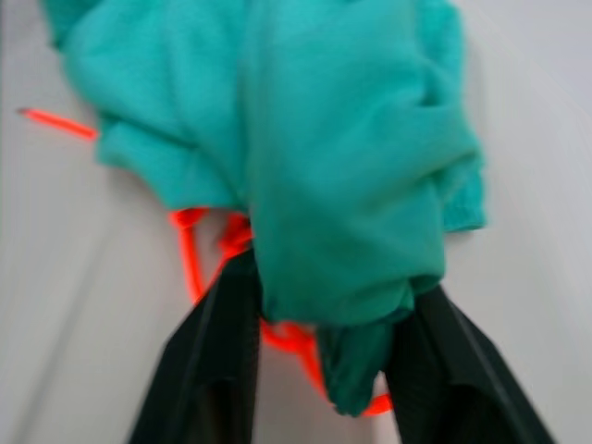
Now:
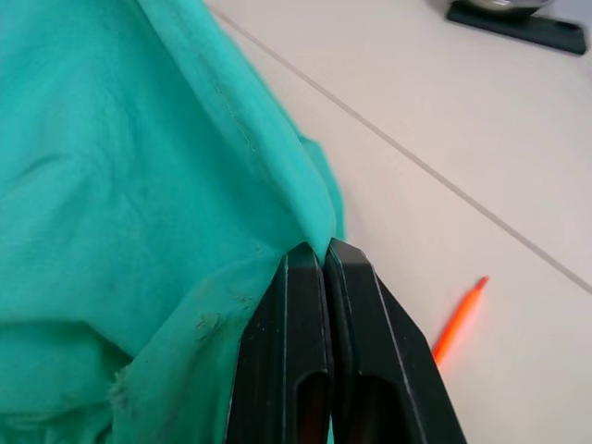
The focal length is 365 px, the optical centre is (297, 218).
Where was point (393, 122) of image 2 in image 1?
out of view
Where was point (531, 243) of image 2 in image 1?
out of view
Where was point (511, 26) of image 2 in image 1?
out of view
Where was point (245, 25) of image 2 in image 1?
out of view
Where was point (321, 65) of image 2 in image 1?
out of view
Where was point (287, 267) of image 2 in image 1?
on the gripper
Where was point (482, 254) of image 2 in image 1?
out of view
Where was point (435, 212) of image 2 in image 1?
out of view
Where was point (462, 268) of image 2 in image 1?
out of view
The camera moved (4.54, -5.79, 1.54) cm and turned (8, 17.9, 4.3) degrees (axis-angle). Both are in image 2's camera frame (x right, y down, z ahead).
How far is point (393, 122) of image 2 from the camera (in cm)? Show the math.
In image 1: out of view, so can't triangulate
Depth ≈ 28.4 cm
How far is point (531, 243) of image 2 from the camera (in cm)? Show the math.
In image 1: out of view, so can't triangulate
Depth ≈ 21.5 cm
